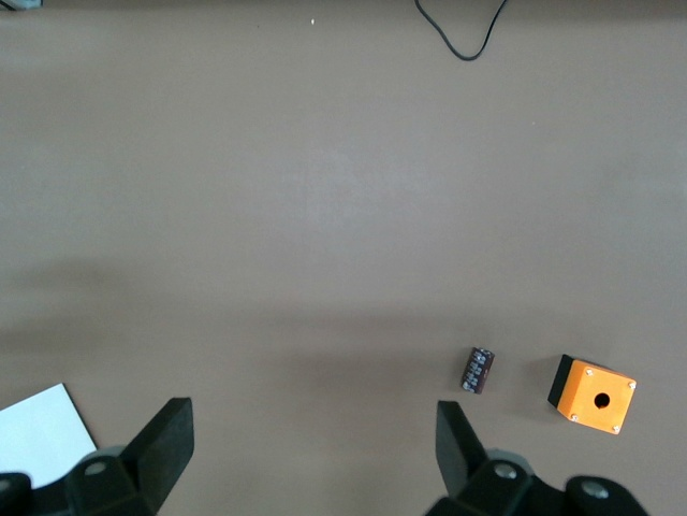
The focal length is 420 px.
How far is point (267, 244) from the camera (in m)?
0.620
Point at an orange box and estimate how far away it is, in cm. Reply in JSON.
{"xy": [593, 395], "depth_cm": 56.0}
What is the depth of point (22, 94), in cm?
61.8
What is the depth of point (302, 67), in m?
0.604
